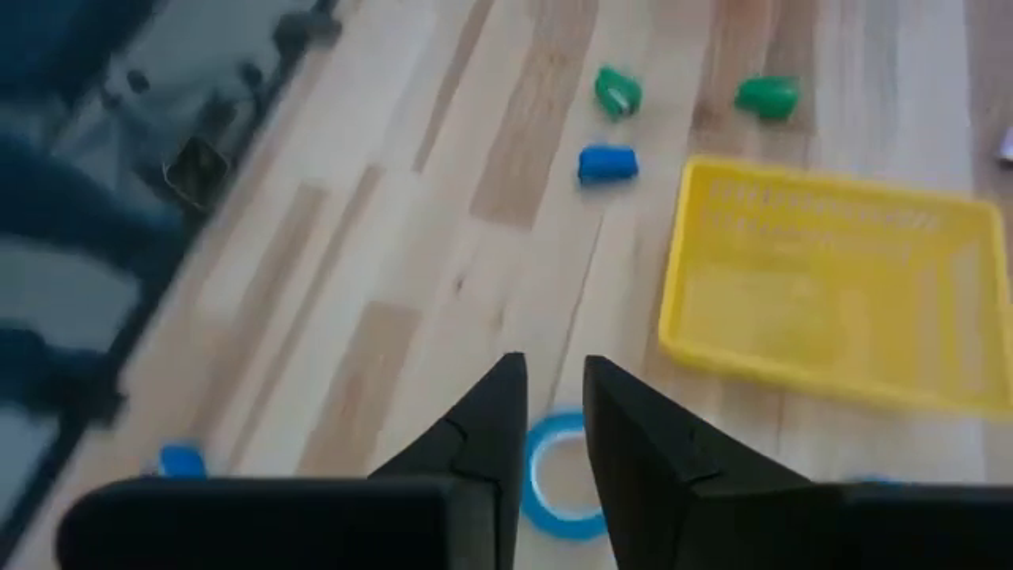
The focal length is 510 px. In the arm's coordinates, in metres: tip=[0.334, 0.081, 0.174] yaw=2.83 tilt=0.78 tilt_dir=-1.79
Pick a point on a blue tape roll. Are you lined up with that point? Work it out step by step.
Blue tape roll: pixel (561, 426)
Going straight down, the gripper lands at: (558, 461)
Gap right in the picture ≈ 0.003 m
Gap up in the picture ≈ 0.018 m
Picture right, in the arm's axes = (cos(yaw), sin(yaw)) = (cos(2.83), sin(2.83)) = (-0.952, 0.307)
Picture up, in the arm's axes = (-sin(yaw), cos(yaw)) = (-0.307, -0.952)
Move = gap right × picture right + gap up × picture up = 0.003 × (-0.952, 0.307) + 0.018 × (-0.307, -0.952) = (-0.008, -0.016) m
Goal = tip + move = (0.334, 0.081) + (-0.008, -0.016) = (0.326, 0.065) m
Length of the move = √((-0.008)² + (-0.016)²) = 0.018 m
Lined up (within 0.02 m)? 0.018 < 0.02, so yes
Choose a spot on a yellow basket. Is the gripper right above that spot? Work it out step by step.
Yellow basket: pixel (839, 287)
Going straight down, the gripper lands at: (558, 461)
Gap right in the picture ≈ 0.170 m
Gap up in the picture ≈ 0.096 m
Picture right, in the arm's axes = (cos(yaw), sin(yaw)) = (cos(2.83), sin(2.83)) = (-0.952, 0.307)
Picture up, in the arm's axes = (-sin(yaw), cos(yaw)) = (-0.307, -0.952)
Move = gap right × picture right + gap up × picture up = 0.170 × (-0.952, 0.307) + 0.096 × (-0.307, -0.952) = (-0.191, -0.039) m
Goal = tip + move = (0.334, 0.081) + (-0.191, -0.039) = (0.143, 0.042) m
Length of the move = √((-0.191)² + (-0.039)²) = 0.195 m
Lined up (within 0.02 m)? 0.195 ≥ 0.02, so no
